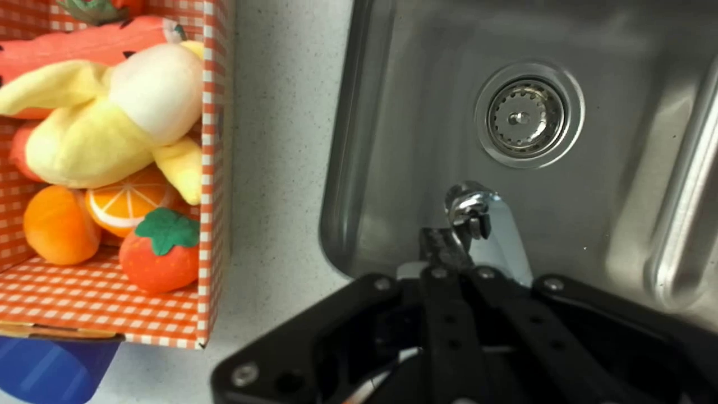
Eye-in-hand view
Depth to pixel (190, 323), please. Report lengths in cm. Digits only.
25.2
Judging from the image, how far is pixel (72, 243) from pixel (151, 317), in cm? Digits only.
8.2
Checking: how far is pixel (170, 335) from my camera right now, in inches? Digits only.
9.5
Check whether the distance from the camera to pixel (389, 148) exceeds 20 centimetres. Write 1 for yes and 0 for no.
1
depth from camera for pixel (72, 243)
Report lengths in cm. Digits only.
27.8
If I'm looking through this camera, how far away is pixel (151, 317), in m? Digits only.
0.255
